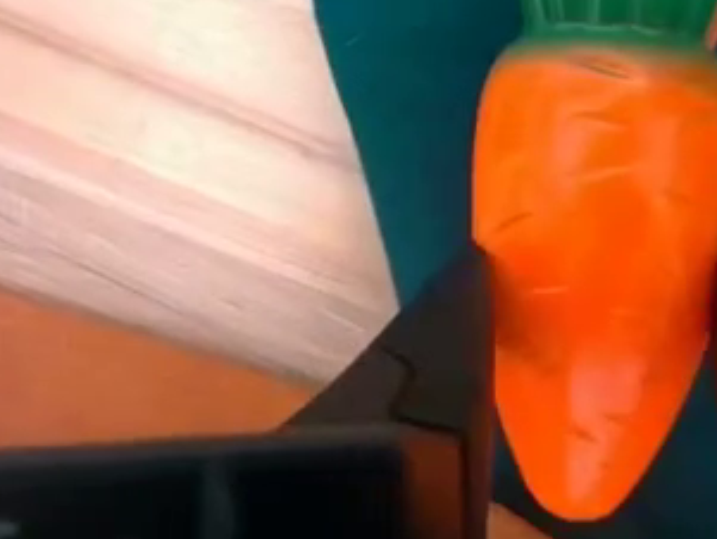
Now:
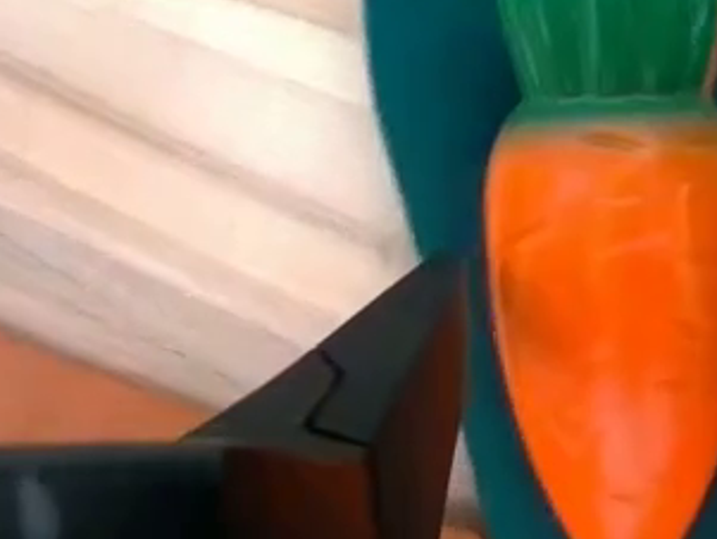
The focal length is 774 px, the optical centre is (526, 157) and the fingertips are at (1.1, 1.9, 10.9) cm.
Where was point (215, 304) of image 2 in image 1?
[133, 214]
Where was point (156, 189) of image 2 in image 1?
[62, 97]
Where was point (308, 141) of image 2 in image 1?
[237, 45]
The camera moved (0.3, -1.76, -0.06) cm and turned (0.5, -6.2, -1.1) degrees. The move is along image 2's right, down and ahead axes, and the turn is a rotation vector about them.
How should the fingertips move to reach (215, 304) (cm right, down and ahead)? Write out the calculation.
Same point in image 1: (133, 214)
Lens distortion: small
Without the rotation = (133, 214) rotated by (-0.5, 6.2, 1.1) degrees = (232, 212)
Shift in y = 212 - 304 = -92 px
Pixels from centre = 212 - 157 = 55 px
Depth = (focal length × move down - pixels from centre × move ahead) / shift = (774 × (-1.76) - 55 × (-0.06)) / (-92) = (-1362.24 - (-3.3)) / (-92) = -1358.94 / (-92) = 14.8 cm
Right of the camera = (x - centre x) × depth / focal length = (215 - 526) × 14.8 / 774 = -5.9 cm
Down from the camera = (y - centre y) × depth / focal length = (304 - 157) × 14.8 / 774 = 2.8 cm
Offset = (right, down, depth) - fingertips = (-5.9, 2.8, 14.8) - (1.1, 1.9, 10.9) = (-7.0, 0.9, 3.9) cm
Between the fingers? no
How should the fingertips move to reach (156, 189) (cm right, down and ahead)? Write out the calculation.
Same point in image 1: (62, 97)
Lens distortion: small
Without the rotation = (62, 97) rotated by (-0.5, 6.2, 1.1) degrees = (171, 99)
Shift in y = 99 - 189 = -90 px
Pixels from centre = 99 - 157 = -58 px
Depth = (focal length × move down - pixels from centre × move ahead) / shift = (774 × (-1.76) - (-58) × (-0.06)) / (-90) = (-1362.24 - 3.48) / (-90) = -1365.72 / (-90) = 15.2 cm
Right of the camera = (x - centre x) × depth / focal length = (156 - 526) × 15.2 / 774 = -7.3 cm
Down from the camera = (y - centre y) × depth / focal length = (189 - 157) × 15.2 / 774 = 0.6 cm
Offset = (right, down, depth) - fingertips = (-7.3, 0.6, 15.2) - (1.1, 1.9, 10.9) = (-8.4, -1.3, 4.3) cm
Between the fingers? no
